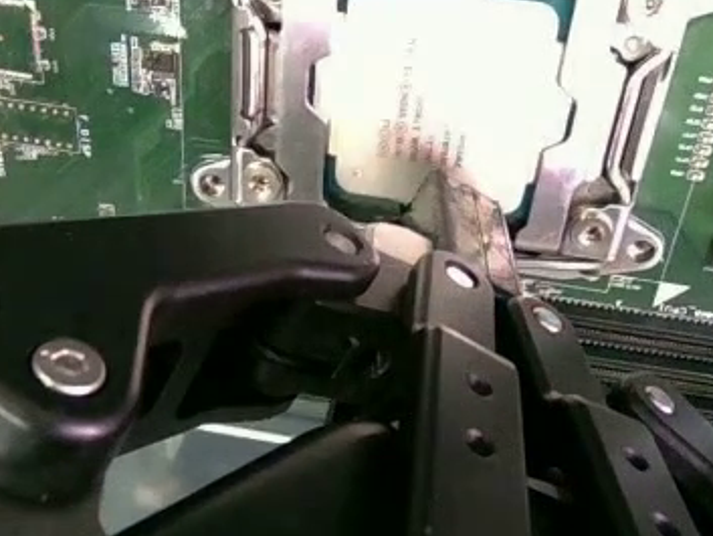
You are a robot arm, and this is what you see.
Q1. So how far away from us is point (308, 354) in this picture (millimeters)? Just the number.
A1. 111

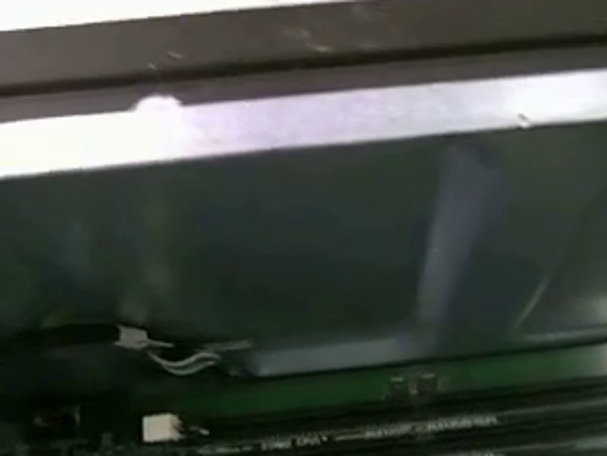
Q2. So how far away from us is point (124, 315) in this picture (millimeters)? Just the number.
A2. 188

